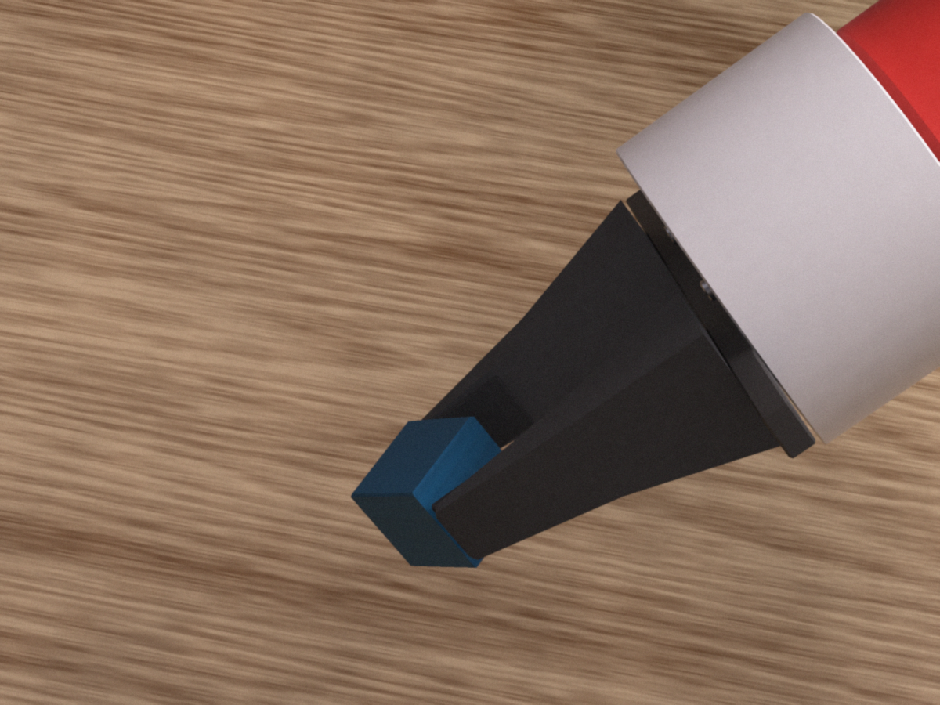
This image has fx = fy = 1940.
Operator: Kindly provide the distance between the spot at x=595, y=111 and the cube at x=421, y=483. Measure in cm.
Robot: Just about 35cm.
Operator: Distance of the cube at x=421, y=483 from the lens, in cm?
Robot: That's 41cm.
Operator: how far is it the spot at x=687, y=207 to the spot at x=898, y=42
Measure in cm.
Robot: Somewhere around 5cm.
Operator: How far is the spot at x=145, y=142 away from the spot at x=843, y=159, in cm?
Robot: About 39cm apart.
Operator: What's the distance from my viewpoint to the spot at x=843, y=159, in cm?
Robot: Around 38cm.
Operator: What distance separates the spot at x=471, y=500 from the camera, in cm?
Robot: Maybe 41cm.
Operator: Measure how far the spot at x=471, y=500 and the spot at x=711, y=295 are from each other. Measure in cm.
Robot: About 7cm.
Operator: Checking: how far is the spot at x=687, y=207 from my camera right now, in cm?
Robot: 39cm or so.
